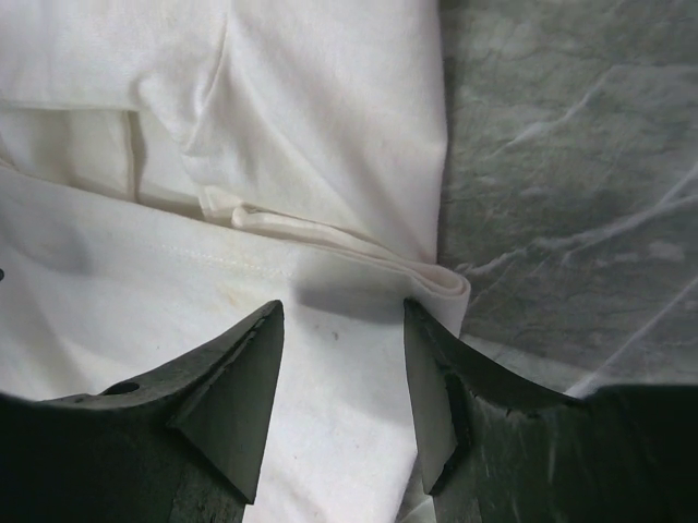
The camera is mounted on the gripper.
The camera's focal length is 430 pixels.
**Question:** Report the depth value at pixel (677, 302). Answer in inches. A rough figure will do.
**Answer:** 5 inches

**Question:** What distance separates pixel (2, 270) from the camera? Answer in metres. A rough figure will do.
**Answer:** 0.21 metres

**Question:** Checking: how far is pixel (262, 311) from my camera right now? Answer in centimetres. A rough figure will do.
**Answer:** 13 centimetres

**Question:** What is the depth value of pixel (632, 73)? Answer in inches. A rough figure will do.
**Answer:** 4 inches

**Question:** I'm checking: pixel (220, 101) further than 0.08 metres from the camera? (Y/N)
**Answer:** Y

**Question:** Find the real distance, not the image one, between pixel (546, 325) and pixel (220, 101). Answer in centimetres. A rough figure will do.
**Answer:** 12 centimetres

